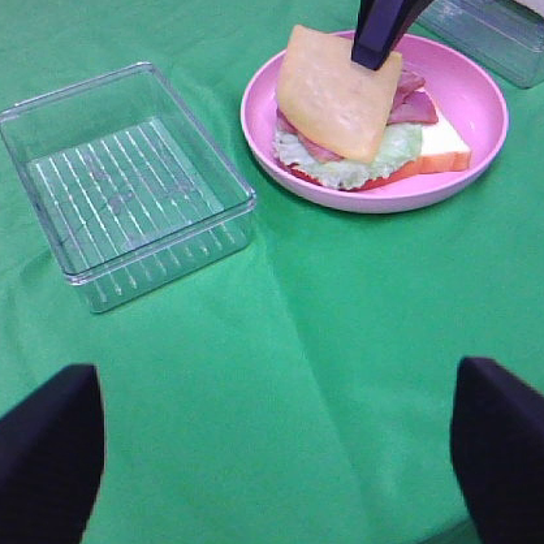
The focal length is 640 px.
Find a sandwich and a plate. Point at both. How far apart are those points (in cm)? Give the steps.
Sandwich: at (357, 128), depth ≈ 47.5 cm
Plate: at (466, 93), depth ≈ 54.1 cm
Offset in the image plane ≈ 10.8 cm
Depth offset = 54.1 - 47.5 = 6.6 cm
Straight-line distance = √(offset in the image plane² + depth offset²) = √(10.8² + 6.6²) = 12.7 cm
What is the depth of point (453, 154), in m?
0.487
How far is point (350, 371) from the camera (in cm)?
39.5
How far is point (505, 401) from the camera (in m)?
0.098
